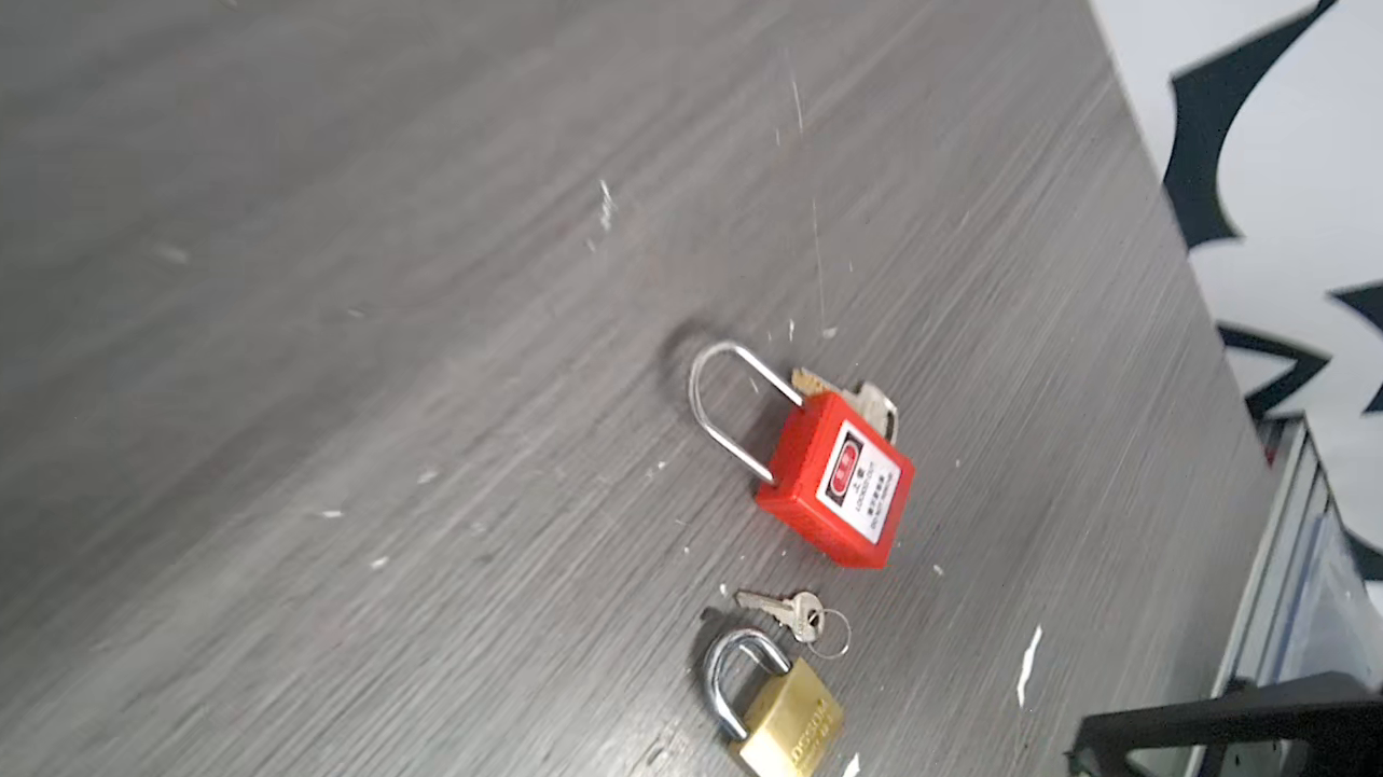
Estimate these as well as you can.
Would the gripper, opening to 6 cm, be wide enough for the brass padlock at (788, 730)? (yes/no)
yes
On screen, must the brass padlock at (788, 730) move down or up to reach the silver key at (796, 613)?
up
